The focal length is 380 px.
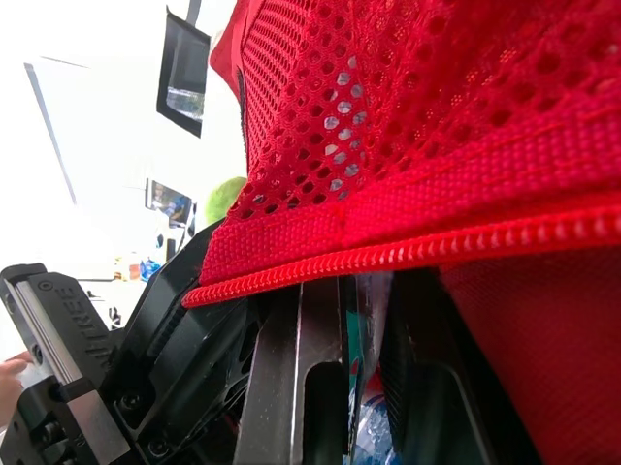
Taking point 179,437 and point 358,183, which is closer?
point 358,183

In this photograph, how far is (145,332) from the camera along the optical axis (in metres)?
0.084

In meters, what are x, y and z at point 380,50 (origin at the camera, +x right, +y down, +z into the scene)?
(0.012, -0.032, 0.068)

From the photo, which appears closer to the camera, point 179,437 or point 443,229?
point 443,229

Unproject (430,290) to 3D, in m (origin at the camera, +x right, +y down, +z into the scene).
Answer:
(0.021, 0.011, 0.069)

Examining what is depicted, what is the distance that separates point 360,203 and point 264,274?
19 mm

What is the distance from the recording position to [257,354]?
6.2 centimetres

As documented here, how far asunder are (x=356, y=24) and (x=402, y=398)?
2.87 inches

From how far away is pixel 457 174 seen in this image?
0.169 feet

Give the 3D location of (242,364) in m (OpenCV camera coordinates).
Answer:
(-0.015, 0.029, 0.083)

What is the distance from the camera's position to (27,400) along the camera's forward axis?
88 millimetres

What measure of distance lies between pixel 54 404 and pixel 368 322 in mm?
74

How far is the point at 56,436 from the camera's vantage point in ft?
0.283

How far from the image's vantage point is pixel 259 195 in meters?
0.073

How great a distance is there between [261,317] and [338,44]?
6.0 centimetres

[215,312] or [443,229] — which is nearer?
[443,229]

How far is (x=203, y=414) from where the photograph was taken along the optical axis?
0.289 ft

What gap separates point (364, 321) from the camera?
0.074 metres

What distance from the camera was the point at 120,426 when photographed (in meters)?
0.090

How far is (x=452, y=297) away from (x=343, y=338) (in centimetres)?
2.2

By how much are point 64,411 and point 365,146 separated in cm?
8.8
